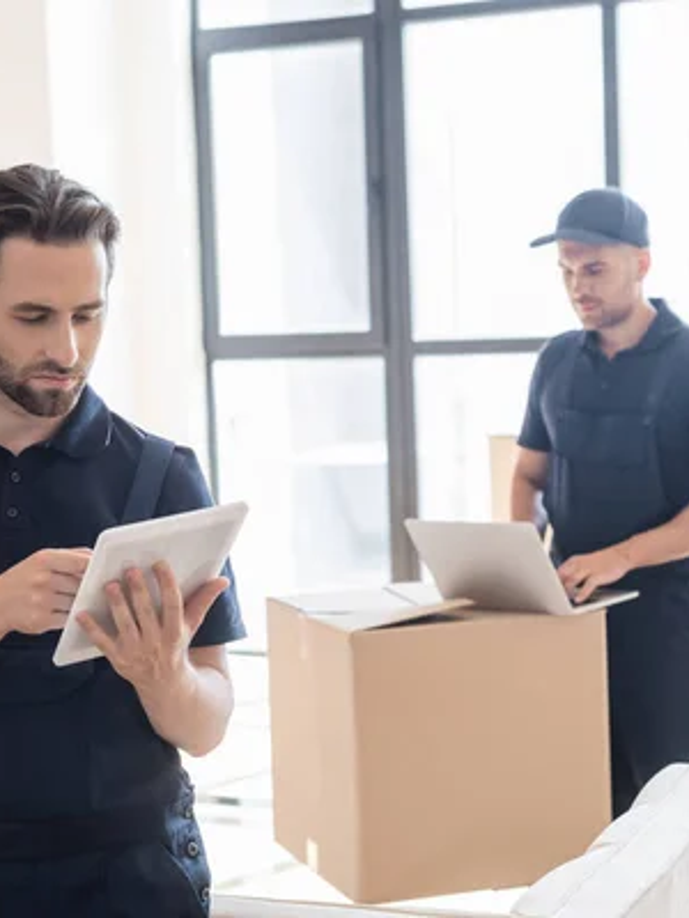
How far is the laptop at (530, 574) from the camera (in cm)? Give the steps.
Opposite edges: (430, 576), (638, 590)
Real size ≈ 33.9 cm
Apparent size = √((638 - 430)² + (590 - 576)²) = 208 px
Focal length ≈ 1690 px
Depth = focal length · real size / apparent size = 1690 · 33.9 / 208 = 275.4 cm
